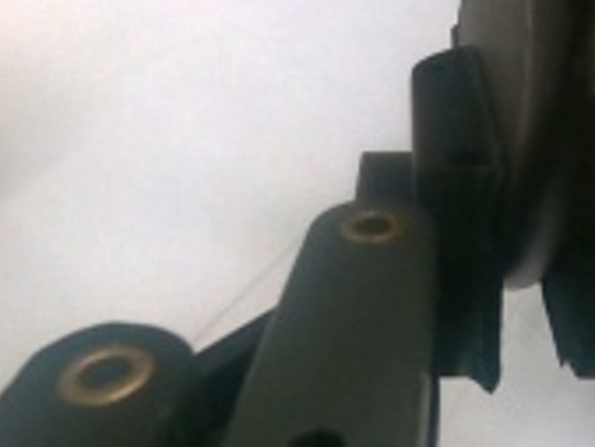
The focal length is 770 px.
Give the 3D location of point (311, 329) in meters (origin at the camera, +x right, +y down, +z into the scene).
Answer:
(0.002, 0.009, 0.068)

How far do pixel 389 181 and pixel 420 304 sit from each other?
0.031 metres

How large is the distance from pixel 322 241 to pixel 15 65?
10.69 inches

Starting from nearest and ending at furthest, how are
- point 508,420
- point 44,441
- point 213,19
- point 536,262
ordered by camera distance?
point 44,441
point 536,262
point 508,420
point 213,19

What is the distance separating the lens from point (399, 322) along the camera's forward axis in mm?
67

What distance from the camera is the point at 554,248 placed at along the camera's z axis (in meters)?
0.081

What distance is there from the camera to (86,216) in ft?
0.972

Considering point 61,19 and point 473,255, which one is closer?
point 473,255

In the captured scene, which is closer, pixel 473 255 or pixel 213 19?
pixel 473 255

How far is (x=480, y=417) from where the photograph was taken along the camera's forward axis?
307 millimetres

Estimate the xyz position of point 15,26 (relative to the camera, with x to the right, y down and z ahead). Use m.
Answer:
(-0.110, -0.080, 0.331)

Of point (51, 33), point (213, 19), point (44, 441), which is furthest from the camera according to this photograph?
point (213, 19)

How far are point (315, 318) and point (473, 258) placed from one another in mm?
26

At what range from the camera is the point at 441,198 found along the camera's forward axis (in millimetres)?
87

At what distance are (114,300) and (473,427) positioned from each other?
5.69 inches

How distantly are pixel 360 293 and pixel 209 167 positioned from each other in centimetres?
26.1

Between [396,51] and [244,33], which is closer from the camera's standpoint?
[244,33]

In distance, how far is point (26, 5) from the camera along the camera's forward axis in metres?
0.339

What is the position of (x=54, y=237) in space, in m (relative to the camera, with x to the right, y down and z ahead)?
(-0.082, 0.005, 0.288)

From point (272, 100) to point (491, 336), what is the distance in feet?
0.928

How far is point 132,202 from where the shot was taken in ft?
1.003

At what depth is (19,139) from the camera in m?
0.304

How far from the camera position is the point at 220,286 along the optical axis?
299 millimetres
